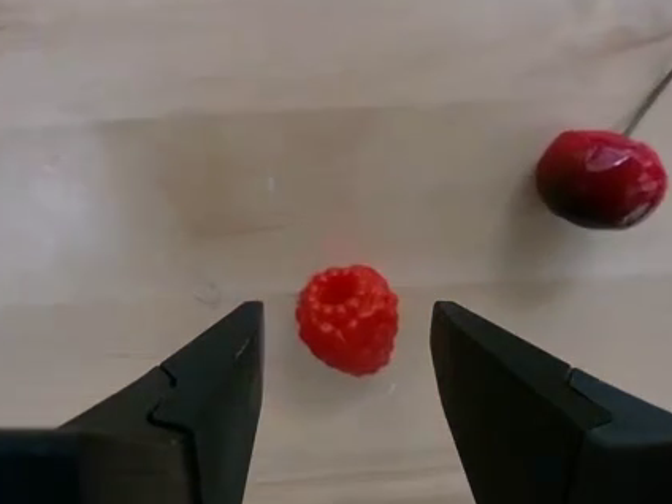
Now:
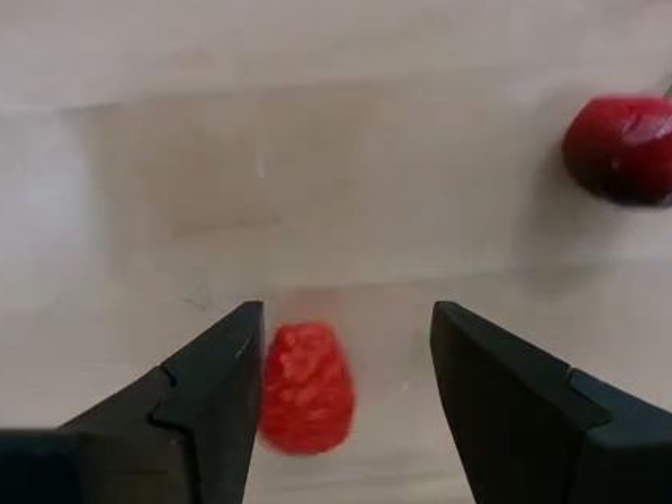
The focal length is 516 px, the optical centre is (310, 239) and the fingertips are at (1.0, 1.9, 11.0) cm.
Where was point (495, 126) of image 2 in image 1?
[476, 153]
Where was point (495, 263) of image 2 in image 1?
[475, 275]
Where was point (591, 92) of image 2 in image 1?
[559, 128]
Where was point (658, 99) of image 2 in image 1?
[617, 134]
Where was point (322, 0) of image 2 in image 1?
[329, 40]
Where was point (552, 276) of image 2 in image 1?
[528, 288]
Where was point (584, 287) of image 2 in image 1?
[557, 299]
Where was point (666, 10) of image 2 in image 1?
[623, 61]
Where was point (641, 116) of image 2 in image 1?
[601, 147]
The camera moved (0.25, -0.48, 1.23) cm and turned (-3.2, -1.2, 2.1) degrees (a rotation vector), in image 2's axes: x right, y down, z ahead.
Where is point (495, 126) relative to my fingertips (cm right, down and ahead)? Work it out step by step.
Same point in image 1: (476, 153)
Lens distortion: small
With the camera's turn undone = (476, 153) rotated by (3.2, 1.2, -2.1) degrees = (486, 116)
Parallax in y = 116 - 126 = -10 px
Pixels from centre = 116 - 239 = -123 px
Depth = (focal length × move down - pixels from centre × move ahead) / parallax = (516 × (-0.48) - (-123) × 1.23) / (-10) = (-247.68 - (-151.29)) / (-10) = -96.39 / (-10) = 9.6 cm
Right of the camera = (x - centre x) × depth / focal length = (495 - 310) × 9.6 / 516 = 3.4 cm
Down from the camera = (y - centre y) × depth / focal length = (126 - 239) × 9.6 / 516 = -2.1 cm
Offset = (right, down, depth) - fingertips = (3.4, -2.1, 9.6) - (1.0, 1.9, 11.0) = (2.4, -4.0, -1.4) cm
Would the fingertips close on that exact spot? no
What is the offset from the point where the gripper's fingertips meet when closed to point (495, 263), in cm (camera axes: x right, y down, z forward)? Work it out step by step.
Same point in image 1: (475, 275)
Lens distortion: small
With the camera's turn undone = (475, 275) rotated by (3.2, 1.2, -2.1) degrees = (487, 240)
Parallax in y = 240 - 263 = -23 px
Pixels from centre = 240 - 239 = 1 px
Depth = (focal length × move down - pixels from centre × move ahead) / parallax = (516 × (-0.48) - 1 × 1.23) / (-23) = (-247.68 - 1.23) / (-23) = -248.91 / (-23) = 10.8 cm
Right of the camera = (x - centre x) × depth / focal length = (495 - 310) × 10.8 / 516 = 3.9 cm
Down from the camera = (y - centre y) × depth / focal length = (263 - 239) × 10.8 / 516 = 0.5 cm
Offset = (right, down, depth) - fingertips = (3.9, 0.5, 10.8) - (1.0, 1.9, 11.0) = (2.9, -1.4, -0.2) cm
Would the fingertips close on that exact spot? maybe
